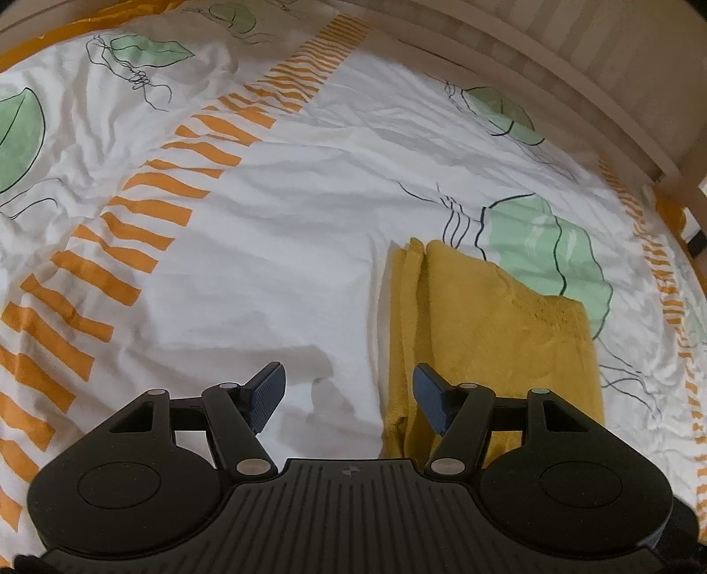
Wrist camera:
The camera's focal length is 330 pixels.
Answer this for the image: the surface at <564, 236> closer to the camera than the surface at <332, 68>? yes
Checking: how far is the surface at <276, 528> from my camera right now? 4.4 cm
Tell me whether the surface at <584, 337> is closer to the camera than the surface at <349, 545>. no
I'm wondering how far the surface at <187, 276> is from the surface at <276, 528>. 19.3 cm
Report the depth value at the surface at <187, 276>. 20.3 cm
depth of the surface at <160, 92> 28.6 cm
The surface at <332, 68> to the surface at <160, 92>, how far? 30.8 cm
